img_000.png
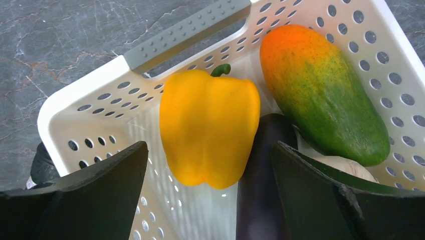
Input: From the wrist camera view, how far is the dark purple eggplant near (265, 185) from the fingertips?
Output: The dark purple eggplant near (265, 185) is 50 millimeters away.
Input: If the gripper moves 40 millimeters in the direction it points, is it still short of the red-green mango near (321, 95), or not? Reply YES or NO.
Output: NO
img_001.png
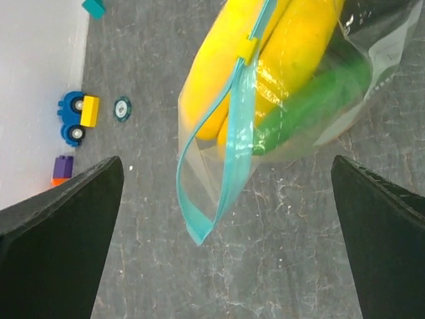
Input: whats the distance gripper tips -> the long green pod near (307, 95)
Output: Estimated at 81 millimeters.
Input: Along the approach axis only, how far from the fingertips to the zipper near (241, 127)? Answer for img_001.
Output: That'd be 32 millimeters.
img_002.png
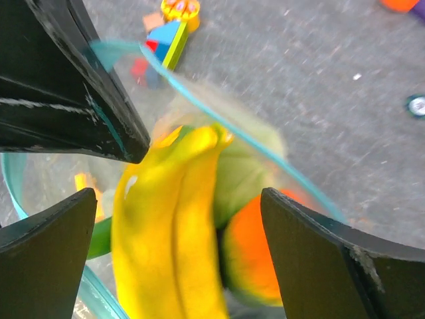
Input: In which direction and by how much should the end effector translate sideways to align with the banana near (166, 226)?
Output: Just about 7 millimeters left.
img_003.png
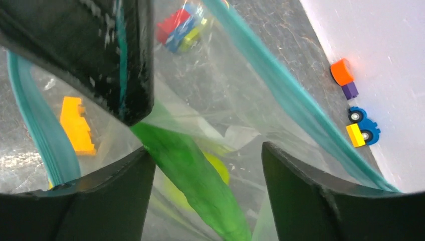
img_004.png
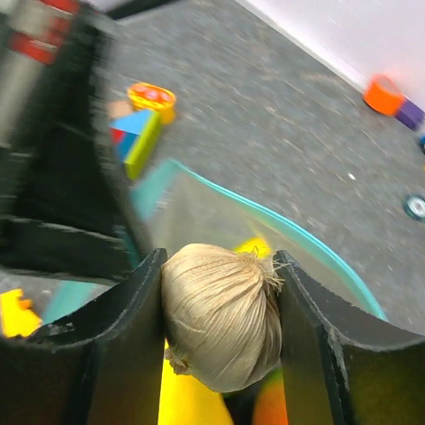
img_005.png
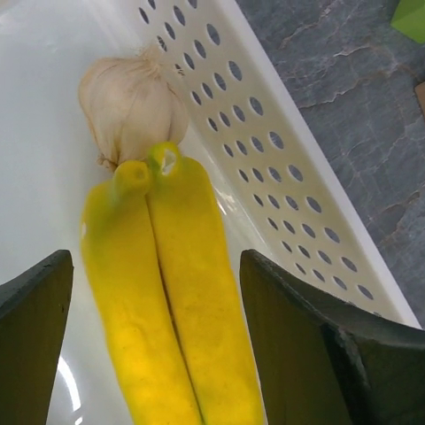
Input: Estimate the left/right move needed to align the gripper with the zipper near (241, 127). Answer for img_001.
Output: 7 millimeters right, approximately.
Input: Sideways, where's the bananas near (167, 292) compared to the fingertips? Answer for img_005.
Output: 5 millimeters right to line up with the bananas near (167, 292).
